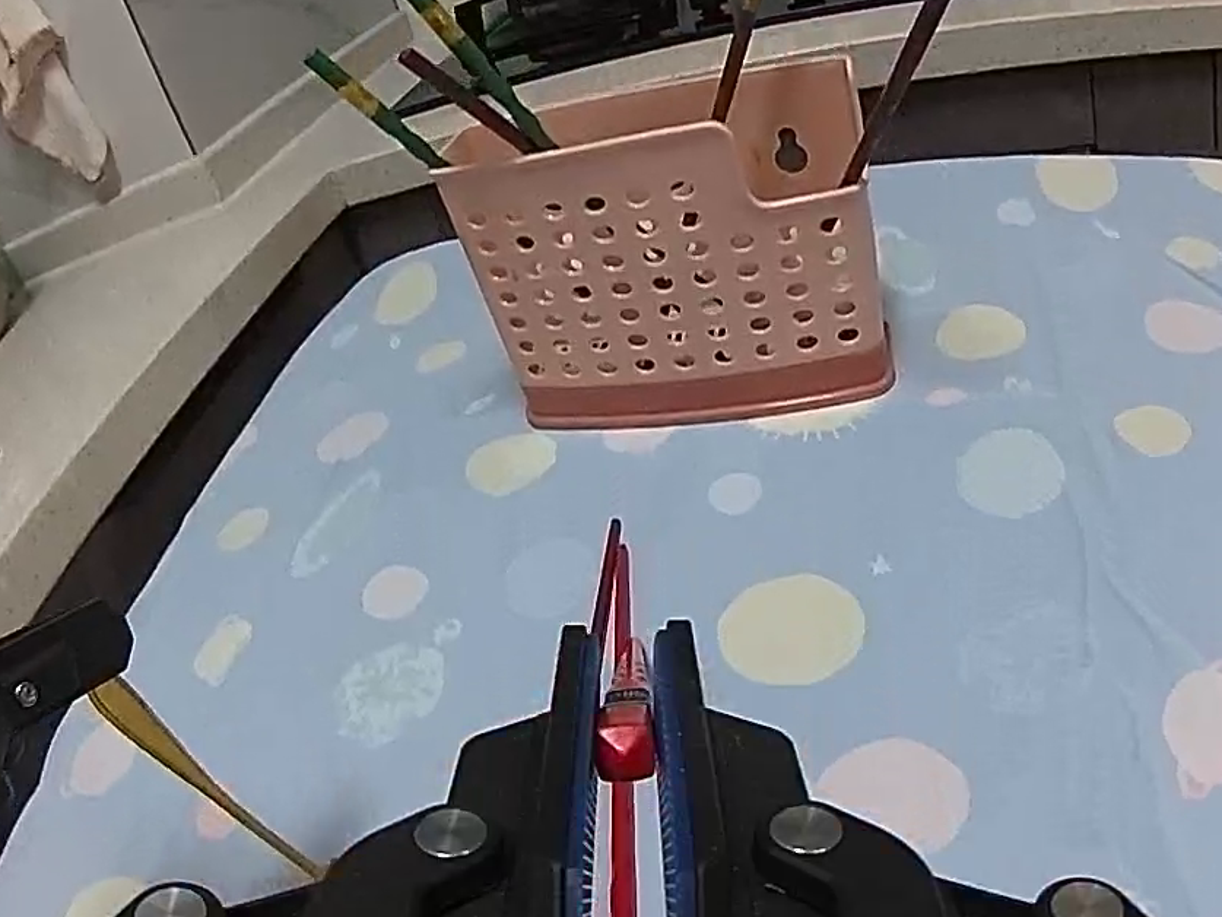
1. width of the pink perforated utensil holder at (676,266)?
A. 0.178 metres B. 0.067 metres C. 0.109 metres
A.
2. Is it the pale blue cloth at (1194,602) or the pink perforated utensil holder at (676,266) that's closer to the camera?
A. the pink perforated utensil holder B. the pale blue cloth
B.
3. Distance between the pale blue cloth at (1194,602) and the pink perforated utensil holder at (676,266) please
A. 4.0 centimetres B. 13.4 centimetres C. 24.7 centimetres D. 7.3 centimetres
C.
